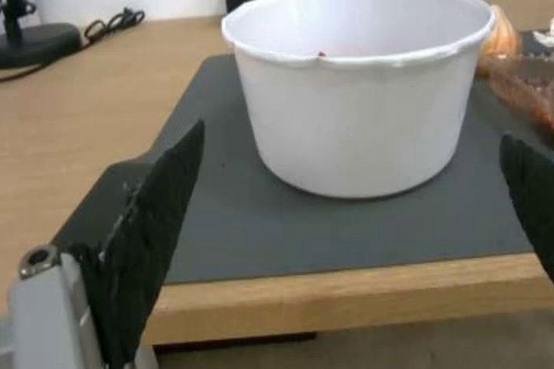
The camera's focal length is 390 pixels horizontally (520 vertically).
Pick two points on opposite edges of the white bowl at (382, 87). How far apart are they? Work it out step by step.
Actual span ≈ 17.3 cm
Edge pixels: (246, 101), (472, 78)
Apparent span = √((472 - 246)² + (101 - 78)²) = 227 px
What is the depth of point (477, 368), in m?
1.085
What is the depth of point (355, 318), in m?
0.254
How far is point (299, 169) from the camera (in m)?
0.306
